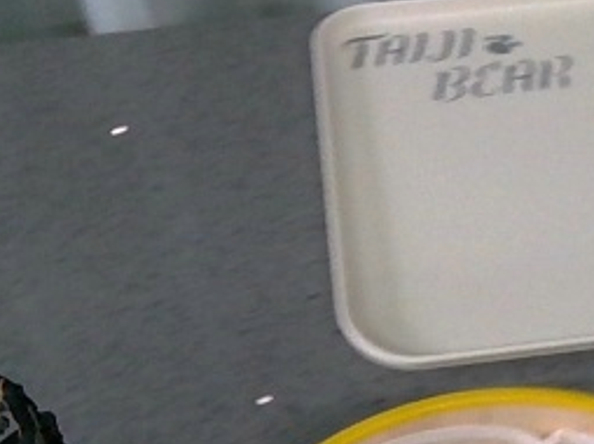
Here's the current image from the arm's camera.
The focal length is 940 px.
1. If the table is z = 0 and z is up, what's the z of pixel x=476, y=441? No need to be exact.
Approximately 5 cm.
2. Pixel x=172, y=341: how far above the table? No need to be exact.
Approximately 0 cm.
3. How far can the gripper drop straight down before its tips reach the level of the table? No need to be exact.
Approximately 25 cm.
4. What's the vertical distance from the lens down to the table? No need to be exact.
Approximately 33 cm.
